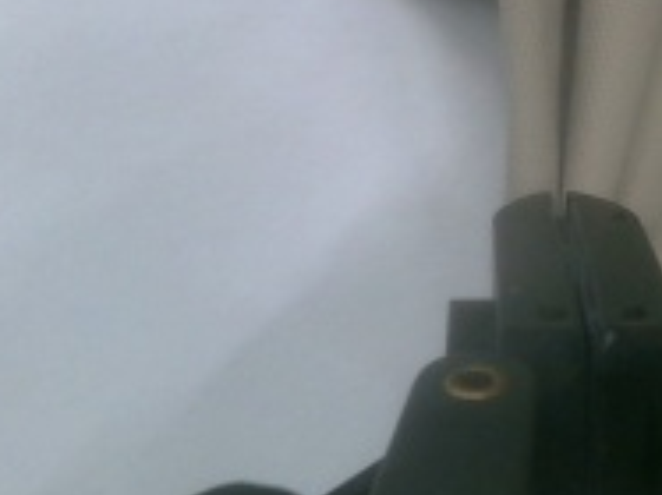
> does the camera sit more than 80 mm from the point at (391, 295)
Yep
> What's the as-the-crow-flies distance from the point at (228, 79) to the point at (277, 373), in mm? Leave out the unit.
56
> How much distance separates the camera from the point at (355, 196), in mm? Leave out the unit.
137
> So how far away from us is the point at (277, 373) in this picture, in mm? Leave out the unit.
126
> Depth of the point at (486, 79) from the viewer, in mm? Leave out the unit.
144
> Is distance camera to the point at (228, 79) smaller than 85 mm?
Nope
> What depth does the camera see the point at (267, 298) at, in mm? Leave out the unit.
131
